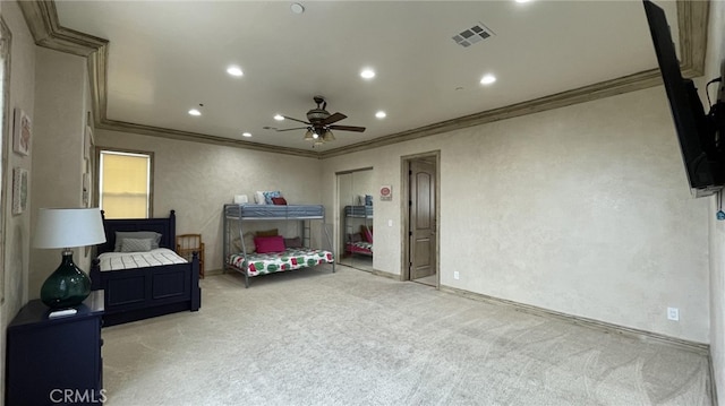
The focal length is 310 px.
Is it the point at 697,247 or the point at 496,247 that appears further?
the point at 496,247

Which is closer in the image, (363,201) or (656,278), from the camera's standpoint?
(656,278)

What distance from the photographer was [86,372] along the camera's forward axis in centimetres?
209

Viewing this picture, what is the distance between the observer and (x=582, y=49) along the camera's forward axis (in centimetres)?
274

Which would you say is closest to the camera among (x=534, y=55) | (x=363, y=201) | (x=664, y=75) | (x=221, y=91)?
(x=664, y=75)

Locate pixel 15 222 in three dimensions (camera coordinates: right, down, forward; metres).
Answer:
(-2.25, 0.12, 2.00)

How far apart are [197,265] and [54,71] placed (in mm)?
2505

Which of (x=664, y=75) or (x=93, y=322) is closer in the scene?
(x=664, y=75)

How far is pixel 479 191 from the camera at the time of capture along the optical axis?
466 cm

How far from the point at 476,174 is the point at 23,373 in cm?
497

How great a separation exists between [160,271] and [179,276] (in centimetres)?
23

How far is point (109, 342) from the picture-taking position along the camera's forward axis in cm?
313

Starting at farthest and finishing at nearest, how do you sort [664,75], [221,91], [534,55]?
[221,91] > [534,55] > [664,75]

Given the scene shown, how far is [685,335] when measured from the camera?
3006 mm

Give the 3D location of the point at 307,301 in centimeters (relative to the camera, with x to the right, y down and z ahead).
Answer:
(-80, 144, 453)

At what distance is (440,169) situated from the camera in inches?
205

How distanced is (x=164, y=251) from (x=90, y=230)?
336 cm

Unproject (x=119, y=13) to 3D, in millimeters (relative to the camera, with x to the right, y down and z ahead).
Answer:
(-1800, -1409, 2289)

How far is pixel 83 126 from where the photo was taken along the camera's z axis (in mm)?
2695

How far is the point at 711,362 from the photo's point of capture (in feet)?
8.57

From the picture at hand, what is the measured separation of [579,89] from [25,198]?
5.27m

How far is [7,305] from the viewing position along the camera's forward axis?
1.86m

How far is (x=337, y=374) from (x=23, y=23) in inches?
135
